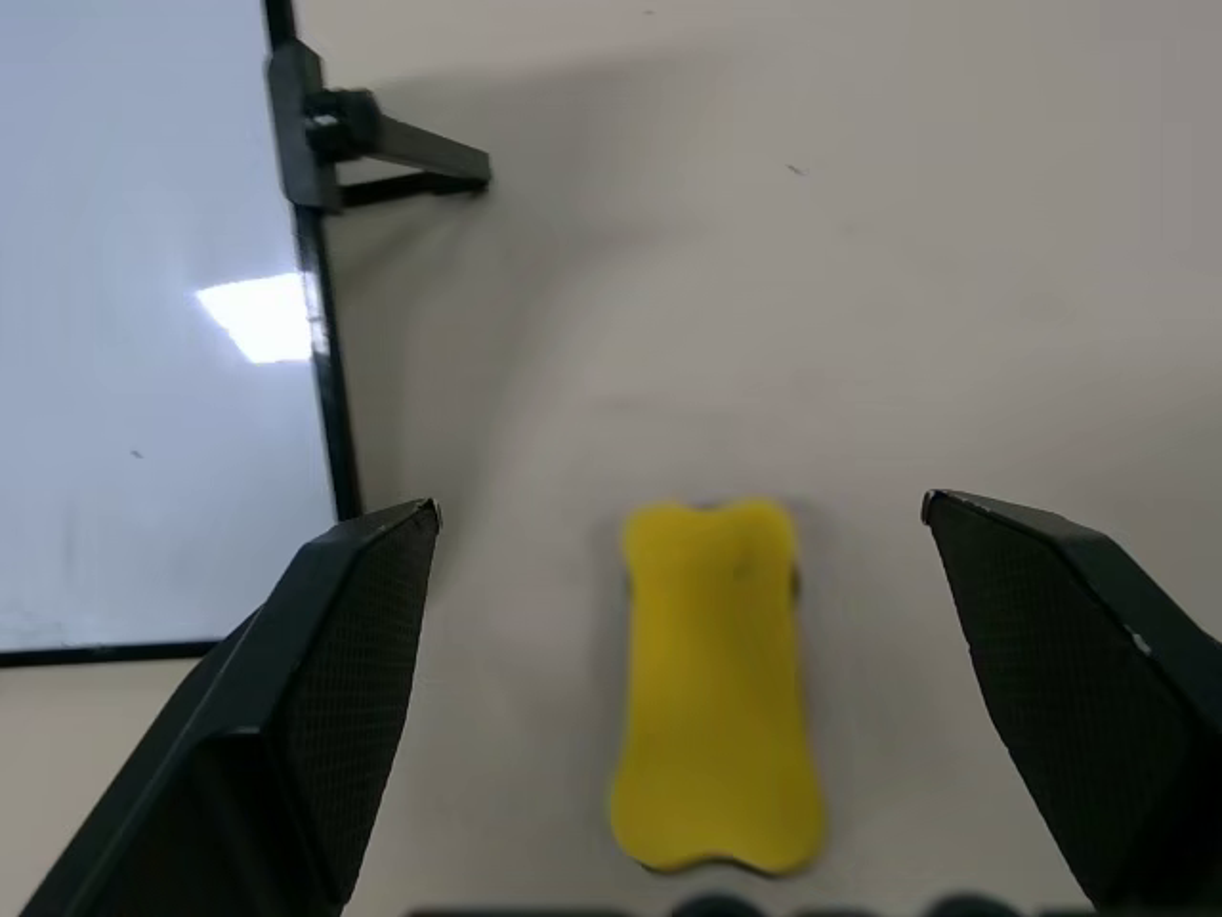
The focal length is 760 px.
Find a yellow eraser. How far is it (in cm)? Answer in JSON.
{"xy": [716, 682], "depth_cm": 15.5}
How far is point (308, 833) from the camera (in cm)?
6.4
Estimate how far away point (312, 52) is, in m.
0.14
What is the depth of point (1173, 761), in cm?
6.2
